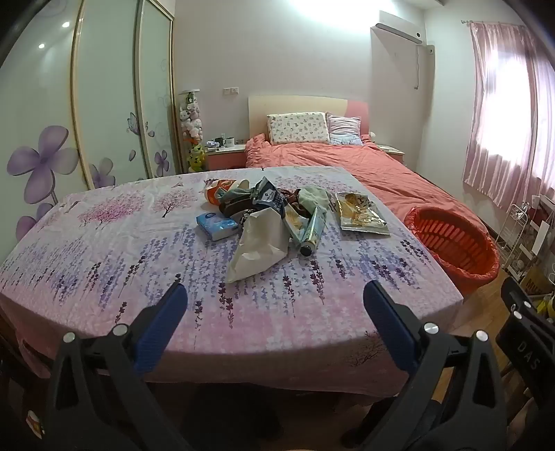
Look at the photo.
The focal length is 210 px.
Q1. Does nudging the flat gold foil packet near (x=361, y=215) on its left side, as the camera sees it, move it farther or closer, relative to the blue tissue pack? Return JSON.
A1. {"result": "farther"}

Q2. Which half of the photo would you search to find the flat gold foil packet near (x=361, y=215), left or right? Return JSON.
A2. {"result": "right"}

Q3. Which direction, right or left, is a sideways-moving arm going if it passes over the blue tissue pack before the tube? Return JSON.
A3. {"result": "right"}

